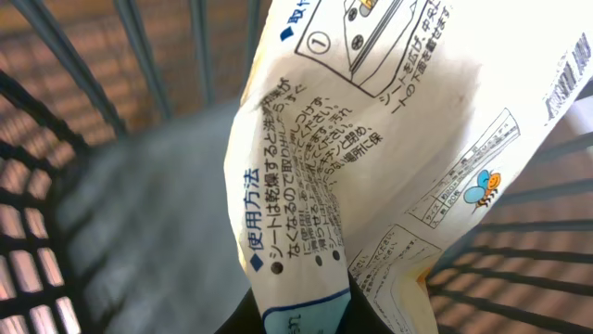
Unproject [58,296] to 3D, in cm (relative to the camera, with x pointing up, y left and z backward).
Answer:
(-8.8, 16.3, -20.2)

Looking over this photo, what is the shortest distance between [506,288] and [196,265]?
0.248 m

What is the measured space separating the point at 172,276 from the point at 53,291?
77 millimetres

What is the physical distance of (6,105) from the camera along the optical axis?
0.536 ft

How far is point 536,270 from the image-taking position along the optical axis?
22.8 centimetres

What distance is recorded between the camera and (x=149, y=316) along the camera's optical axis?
0.764ft

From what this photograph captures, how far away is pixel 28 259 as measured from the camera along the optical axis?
0.625ft

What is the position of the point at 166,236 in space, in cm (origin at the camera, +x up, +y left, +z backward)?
(-5.8, 11.1, -25.1)

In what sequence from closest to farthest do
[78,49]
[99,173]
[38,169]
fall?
1. [78,49]
2. [38,169]
3. [99,173]

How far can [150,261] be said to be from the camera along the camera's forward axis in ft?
0.799

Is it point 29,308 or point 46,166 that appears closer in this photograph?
point 29,308

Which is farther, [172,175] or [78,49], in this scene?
[172,175]

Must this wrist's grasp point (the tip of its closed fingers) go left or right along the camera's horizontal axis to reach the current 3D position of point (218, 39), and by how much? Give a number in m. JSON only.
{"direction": "left", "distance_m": 0.053}

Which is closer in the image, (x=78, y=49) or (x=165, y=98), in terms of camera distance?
(x=78, y=49)

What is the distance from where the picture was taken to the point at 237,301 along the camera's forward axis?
0.253 m

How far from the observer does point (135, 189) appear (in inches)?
10.03

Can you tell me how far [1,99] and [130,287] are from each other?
0.501ft

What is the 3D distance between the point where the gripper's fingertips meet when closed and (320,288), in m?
0.032

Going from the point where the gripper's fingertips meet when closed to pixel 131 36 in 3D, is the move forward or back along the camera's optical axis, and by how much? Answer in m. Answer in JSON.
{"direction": "forward", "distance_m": 0.073}

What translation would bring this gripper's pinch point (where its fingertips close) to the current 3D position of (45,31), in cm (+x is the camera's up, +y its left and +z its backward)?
(9.9, 12.0, -4.7)

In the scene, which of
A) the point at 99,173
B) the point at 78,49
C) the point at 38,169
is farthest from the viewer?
the point at 99,173

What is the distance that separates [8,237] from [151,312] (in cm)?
10.7

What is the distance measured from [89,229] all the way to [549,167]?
1.247 feet

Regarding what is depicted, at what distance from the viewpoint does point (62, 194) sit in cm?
23.6

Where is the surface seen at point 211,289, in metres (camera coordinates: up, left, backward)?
(-0.101, 0.073, -0.250)

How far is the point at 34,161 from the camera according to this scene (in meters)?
0.206

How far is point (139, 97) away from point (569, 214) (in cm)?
34.2
